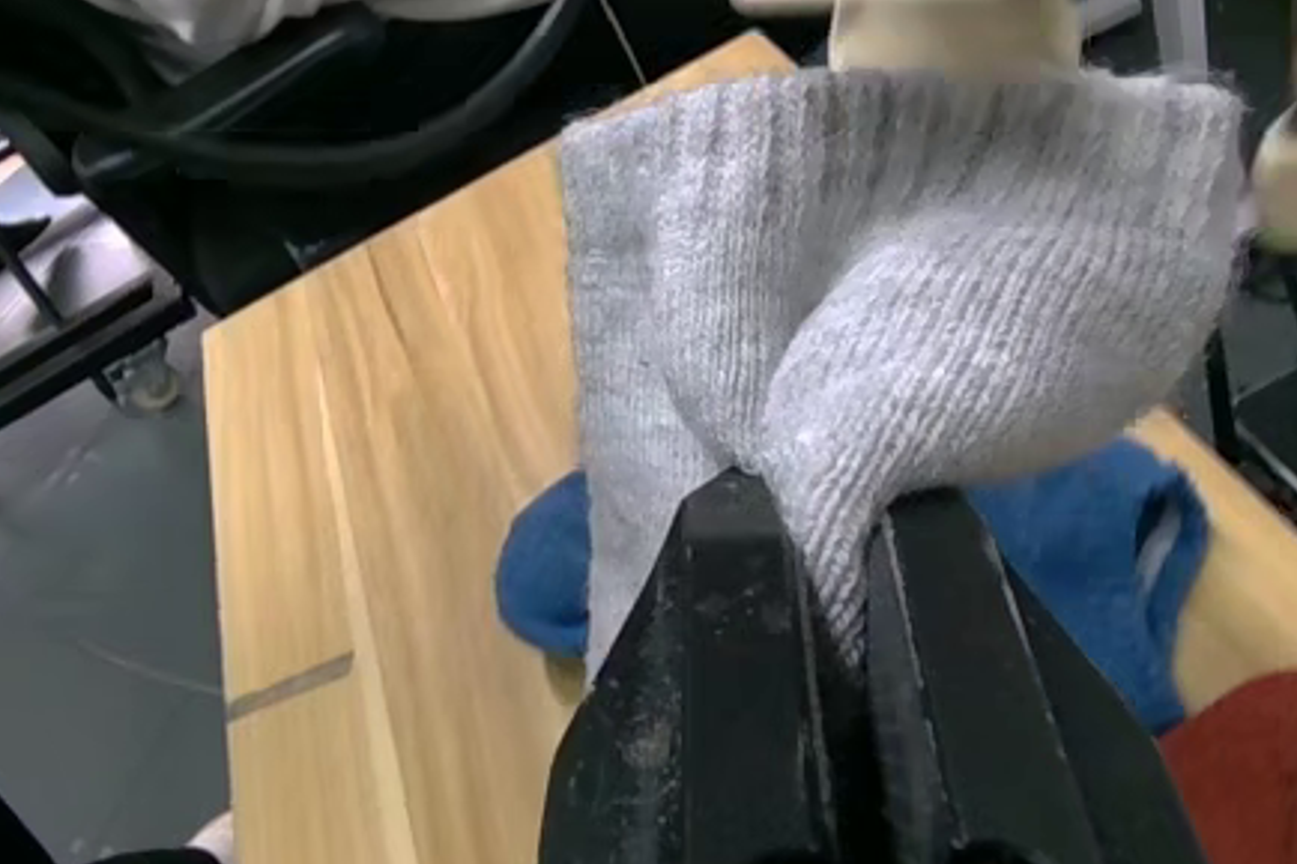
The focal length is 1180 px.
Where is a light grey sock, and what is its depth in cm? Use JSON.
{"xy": [862, 288], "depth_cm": 9.5}
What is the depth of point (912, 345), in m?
0.088
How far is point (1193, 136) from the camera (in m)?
0.098
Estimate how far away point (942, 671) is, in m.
0.067
